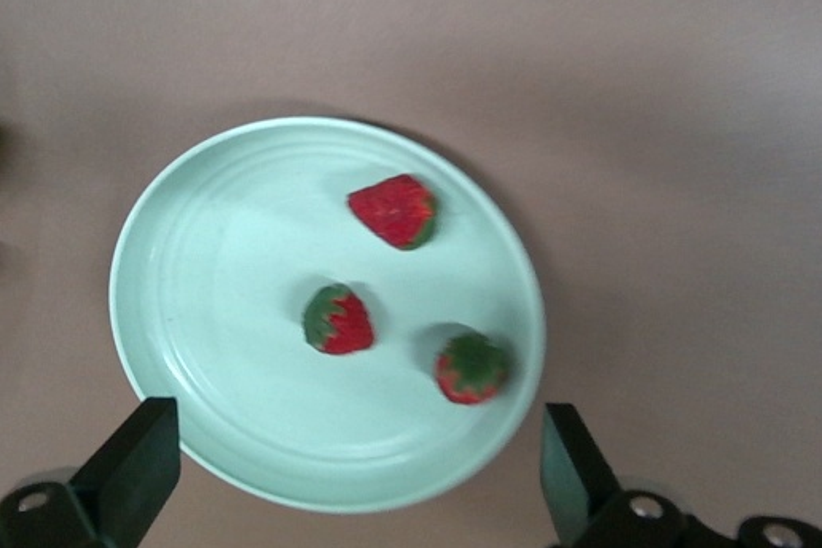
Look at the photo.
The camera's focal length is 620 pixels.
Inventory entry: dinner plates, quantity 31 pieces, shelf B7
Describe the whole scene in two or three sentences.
A pale mint-green plate holding three red strawberries with green tops sits on a plain brownish surface. Two dark gripper fingers reach in from the lower left and lower right corners.

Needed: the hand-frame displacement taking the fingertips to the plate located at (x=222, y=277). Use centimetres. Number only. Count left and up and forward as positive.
(7.7, 1.4, 13.8)

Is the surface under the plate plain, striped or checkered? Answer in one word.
Plain

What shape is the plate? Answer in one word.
Round

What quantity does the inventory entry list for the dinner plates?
31 pieces

